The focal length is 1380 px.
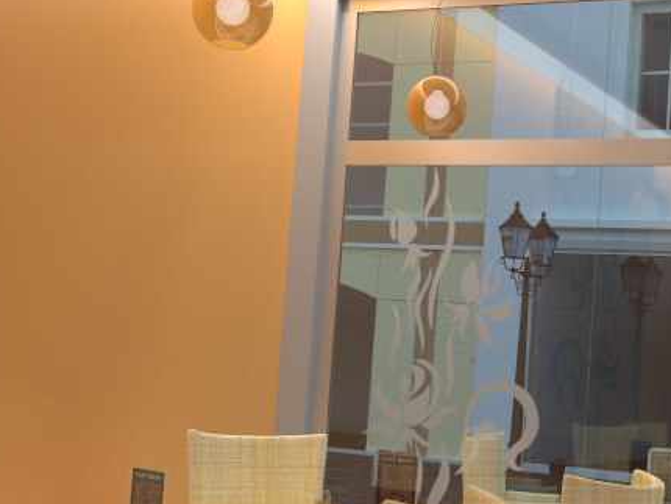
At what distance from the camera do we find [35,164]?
244 inches

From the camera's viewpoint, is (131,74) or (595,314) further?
(595,314)

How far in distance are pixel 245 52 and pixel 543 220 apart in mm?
1867

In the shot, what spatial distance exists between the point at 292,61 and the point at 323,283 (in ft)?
4.24

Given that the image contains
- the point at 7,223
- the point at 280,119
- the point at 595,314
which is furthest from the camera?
the point at 280,119

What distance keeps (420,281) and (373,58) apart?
1.34 metres

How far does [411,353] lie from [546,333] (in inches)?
31.9

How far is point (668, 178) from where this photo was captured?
7.08m

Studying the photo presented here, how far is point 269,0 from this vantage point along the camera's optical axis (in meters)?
5.11

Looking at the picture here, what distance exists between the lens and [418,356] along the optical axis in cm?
767

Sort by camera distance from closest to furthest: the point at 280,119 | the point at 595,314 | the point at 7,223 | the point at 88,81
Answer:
the point at 7,223
the point at 88,81
the point at 595,314
the point at 280,119

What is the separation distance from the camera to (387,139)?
26.0 feet

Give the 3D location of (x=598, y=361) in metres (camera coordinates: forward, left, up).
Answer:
(7.16, -1.38, -0.57)

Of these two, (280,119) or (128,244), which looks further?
(280,119)

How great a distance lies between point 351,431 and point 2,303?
8.13 ft

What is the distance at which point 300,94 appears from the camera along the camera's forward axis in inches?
320

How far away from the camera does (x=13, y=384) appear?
6.10 metres

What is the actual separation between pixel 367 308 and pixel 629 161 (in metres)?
1.71

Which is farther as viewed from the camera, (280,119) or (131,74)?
(280,119)

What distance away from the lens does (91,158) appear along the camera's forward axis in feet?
21.4

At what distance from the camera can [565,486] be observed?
16.1ft

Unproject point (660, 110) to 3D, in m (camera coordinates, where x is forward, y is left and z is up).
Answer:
(7.14, -1.70, 0.74)

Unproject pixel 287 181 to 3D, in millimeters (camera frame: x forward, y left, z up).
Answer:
(8040, 271, 405)
